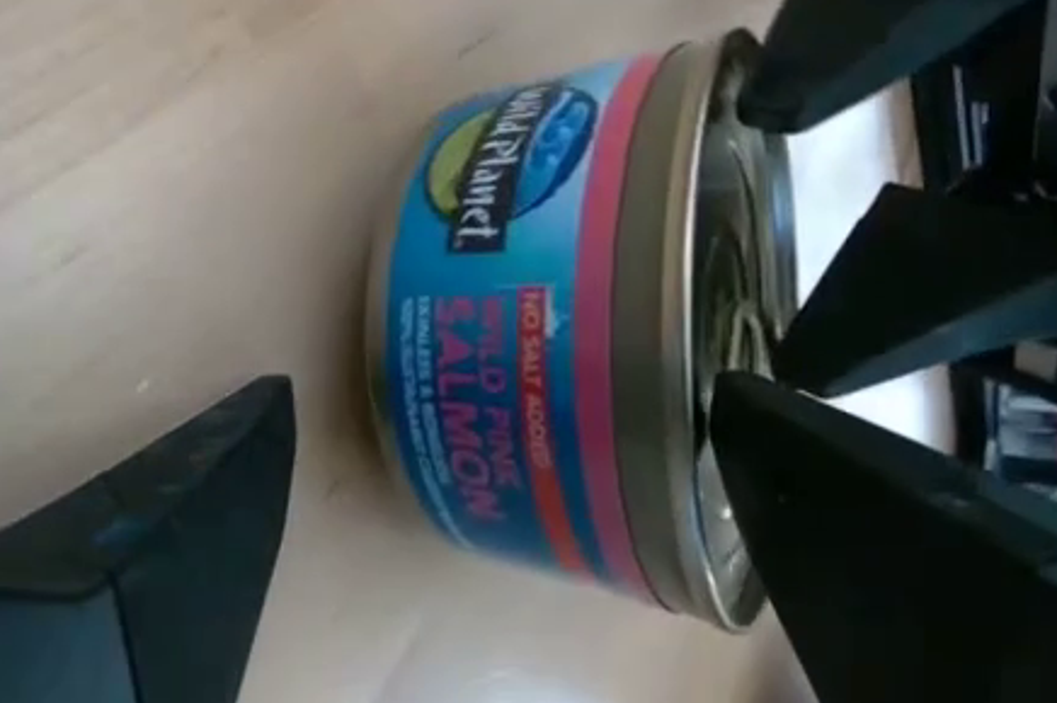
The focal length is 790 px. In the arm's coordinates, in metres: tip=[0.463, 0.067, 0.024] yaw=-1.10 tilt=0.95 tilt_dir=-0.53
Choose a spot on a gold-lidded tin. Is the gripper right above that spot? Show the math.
Gold-lidded tin: at (583, 260)
Going straight down, the gripper lands at: (500, 422)
Offset right in the image ≈ -0.002 m
Offset up in the image ≈ 0.021 m
Image right, in the arm's axes = (cos(yaw), sin(yaw)) = (cos(-1.10), sin(-1.10)) = (0.454, -0.891)
Image up, in the arm's axes = (-sin(yaw), cos(yaw)) = (0.891, 0.454)
Move = offset right · image right + offset up · image up = -0.002 · (0.454, -0.891) + 0.021 · (0.891, 0.454) = (0.018, 0.011) m
Target = tip + move = (0.463, 0.067) + (0.018, 0.011) = (0.481, 0.078) m
Length of the move = √(0.018² + 0.011²) = 0.021 m
Lined up (within 0.02 m)? 0.021 ≥ 0.02, so no
